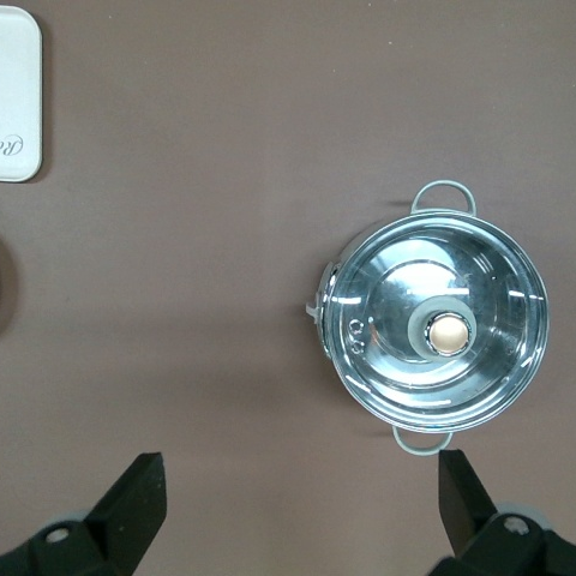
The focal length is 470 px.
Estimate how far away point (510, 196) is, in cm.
61.8
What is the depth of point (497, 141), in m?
0.612
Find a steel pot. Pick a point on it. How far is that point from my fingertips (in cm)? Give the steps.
Where the fingertips would meet: pixel (302, 459), depth ≈ 16.4 cm
Steel pot: pixel (430, 309), depth ≈ 47.1 cm
Forward = object depth - fingertip depth = 47.1 - 16.4 = 30.7 cm
Right of the fingertips ≈ 10.9 cm
Down from the fingertips ≈ -4.0 cm
Distance = √(forward² + right² + down²) = √(30.7² + 10.9² + (-4.0)²) = 32.8 cm
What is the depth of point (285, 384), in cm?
64.1
